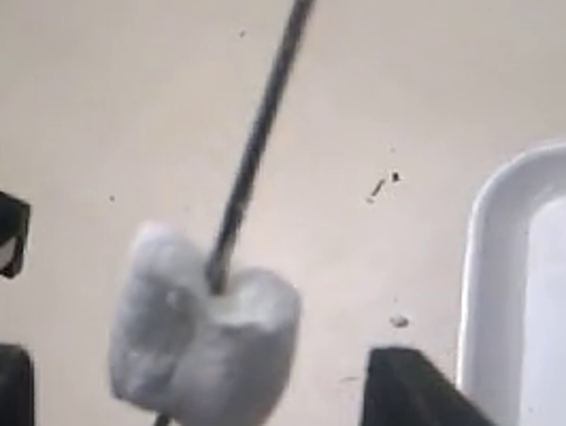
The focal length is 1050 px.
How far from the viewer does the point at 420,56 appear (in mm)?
460

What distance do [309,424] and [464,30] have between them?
0.587 feet

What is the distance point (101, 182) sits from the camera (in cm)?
54.3

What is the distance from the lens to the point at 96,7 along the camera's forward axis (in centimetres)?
63.3

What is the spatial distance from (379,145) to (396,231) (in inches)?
1.75

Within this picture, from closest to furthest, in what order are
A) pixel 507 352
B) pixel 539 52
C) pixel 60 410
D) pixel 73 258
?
pixel 507 352
pixel 539 52
pixel 60 410
pixel 73 258

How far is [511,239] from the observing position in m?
0.385

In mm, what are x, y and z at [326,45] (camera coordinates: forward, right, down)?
(497, 21, -79)

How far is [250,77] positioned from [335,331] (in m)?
0.157

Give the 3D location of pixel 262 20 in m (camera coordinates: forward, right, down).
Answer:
(0.534, -0.010, -0.099)

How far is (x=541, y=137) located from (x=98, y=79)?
0.280m

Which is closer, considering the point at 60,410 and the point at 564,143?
the point at 564,143

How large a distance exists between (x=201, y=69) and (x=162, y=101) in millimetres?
27

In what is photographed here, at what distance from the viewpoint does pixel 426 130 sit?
0.437 metres

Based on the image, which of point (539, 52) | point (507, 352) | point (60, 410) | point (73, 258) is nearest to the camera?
point (507, 352)

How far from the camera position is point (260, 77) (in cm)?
51.2

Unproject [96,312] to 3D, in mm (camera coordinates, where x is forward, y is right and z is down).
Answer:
(495, -88, 47)

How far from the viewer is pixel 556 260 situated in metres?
0.374

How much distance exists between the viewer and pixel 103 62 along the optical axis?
1.962 ft

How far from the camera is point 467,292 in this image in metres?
0.377

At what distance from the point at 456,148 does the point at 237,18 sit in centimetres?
17.1

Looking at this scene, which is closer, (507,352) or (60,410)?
(507,352)
